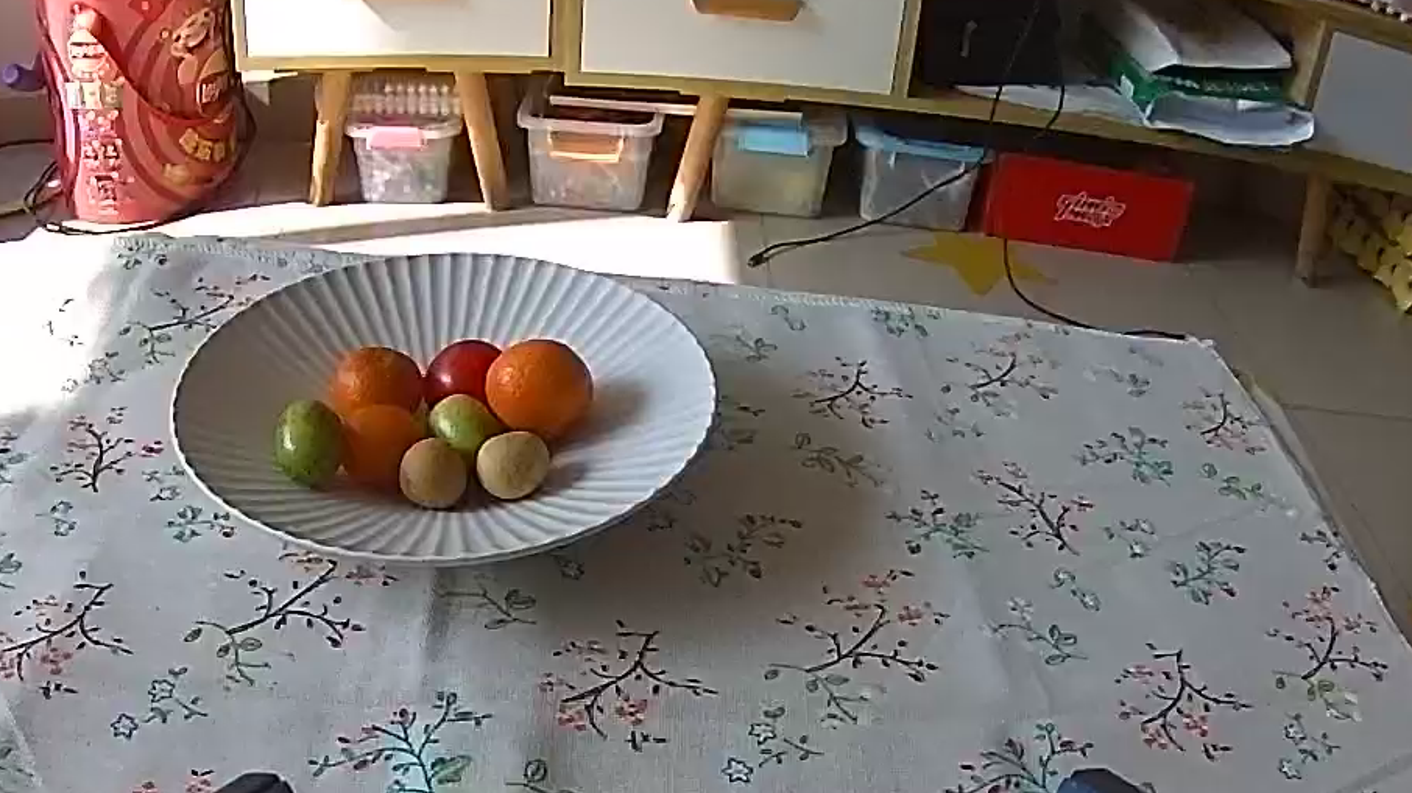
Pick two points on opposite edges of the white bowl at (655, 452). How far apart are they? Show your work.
Real size ≈ 20.9 cm
Edge pixels: (170, 412), (714, 412)
Apparent size = 714 - 170 = 544 px
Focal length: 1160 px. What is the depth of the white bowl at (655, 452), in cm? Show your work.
Depth = focal length · real size / apparent size = 1160 · 20.9 / 544 = 44.6 cm
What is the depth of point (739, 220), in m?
1.42
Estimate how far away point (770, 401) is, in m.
0.53
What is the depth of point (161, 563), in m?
0.40
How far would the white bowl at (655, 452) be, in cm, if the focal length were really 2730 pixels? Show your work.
Depth = focal length · real size / apparent size = 2730 · 20.9 / 544 = 104.9 cm
